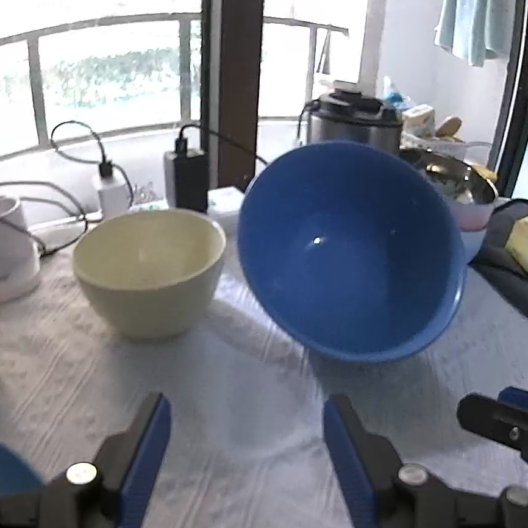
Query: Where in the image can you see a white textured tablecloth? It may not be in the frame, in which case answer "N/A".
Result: (246, 526)
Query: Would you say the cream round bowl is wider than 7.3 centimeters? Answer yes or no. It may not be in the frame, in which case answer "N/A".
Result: Yes.
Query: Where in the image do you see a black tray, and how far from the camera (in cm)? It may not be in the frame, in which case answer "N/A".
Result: N/A
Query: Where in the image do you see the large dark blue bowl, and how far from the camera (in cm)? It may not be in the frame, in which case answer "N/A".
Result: (352, 264), 30.5 centimeters
